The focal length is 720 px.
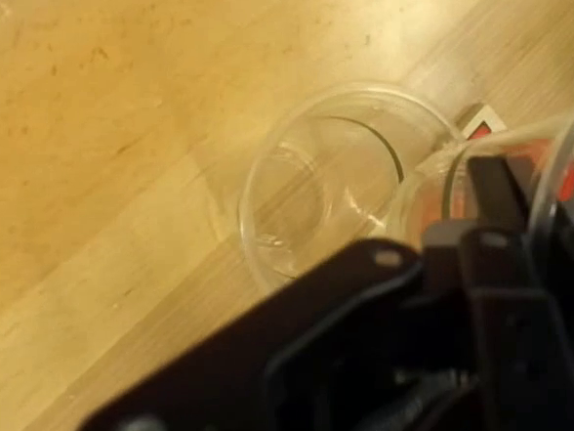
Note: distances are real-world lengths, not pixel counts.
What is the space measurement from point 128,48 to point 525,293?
0.281 m

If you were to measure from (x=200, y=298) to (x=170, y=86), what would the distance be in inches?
4.05

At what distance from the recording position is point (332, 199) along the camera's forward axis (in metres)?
0.377

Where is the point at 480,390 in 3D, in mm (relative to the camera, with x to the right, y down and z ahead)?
(23, 20, 82)

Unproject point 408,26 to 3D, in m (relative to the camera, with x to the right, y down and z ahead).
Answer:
(0.067, -0.105, 0.389)

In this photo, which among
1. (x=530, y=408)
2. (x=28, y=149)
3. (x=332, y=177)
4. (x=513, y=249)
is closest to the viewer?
(x=530, y=408)

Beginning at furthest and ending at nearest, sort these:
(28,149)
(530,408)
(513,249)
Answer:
(28,149), (513,249), (530,408)

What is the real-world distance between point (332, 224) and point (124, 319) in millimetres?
111

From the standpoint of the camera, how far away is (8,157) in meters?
0.332

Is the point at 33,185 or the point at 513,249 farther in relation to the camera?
the point at 33,185

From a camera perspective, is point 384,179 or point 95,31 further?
point 384,179

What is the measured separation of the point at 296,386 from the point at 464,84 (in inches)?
13.13

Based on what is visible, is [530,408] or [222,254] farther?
[222,254]

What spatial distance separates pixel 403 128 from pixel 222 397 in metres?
0.314

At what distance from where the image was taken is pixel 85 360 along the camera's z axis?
34.4 centimetres

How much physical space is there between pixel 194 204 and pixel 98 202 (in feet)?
0.141

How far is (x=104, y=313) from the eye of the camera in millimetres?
345

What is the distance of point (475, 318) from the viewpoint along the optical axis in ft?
0.312

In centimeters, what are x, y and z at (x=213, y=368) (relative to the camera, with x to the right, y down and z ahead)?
(-0.9, 2.0, 9.7)

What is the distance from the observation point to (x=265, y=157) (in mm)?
366

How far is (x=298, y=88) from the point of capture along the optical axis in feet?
1.212

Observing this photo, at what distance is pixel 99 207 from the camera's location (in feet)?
1.125

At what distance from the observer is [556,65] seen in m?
0.424
